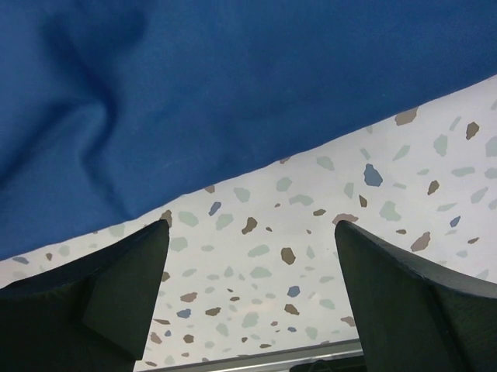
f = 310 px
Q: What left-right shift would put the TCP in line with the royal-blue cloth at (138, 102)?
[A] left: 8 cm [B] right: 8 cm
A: A
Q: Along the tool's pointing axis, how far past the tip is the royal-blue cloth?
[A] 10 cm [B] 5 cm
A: A
